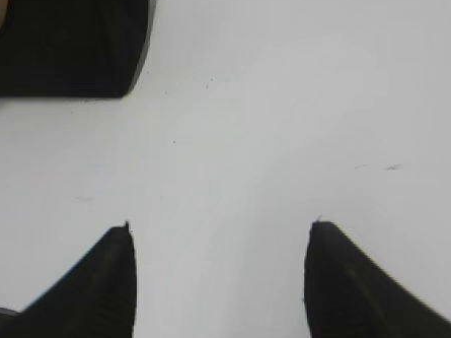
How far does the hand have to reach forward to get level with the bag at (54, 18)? 272 millimetres
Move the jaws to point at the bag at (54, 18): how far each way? left 115 millimetres, then up 18 millimetres
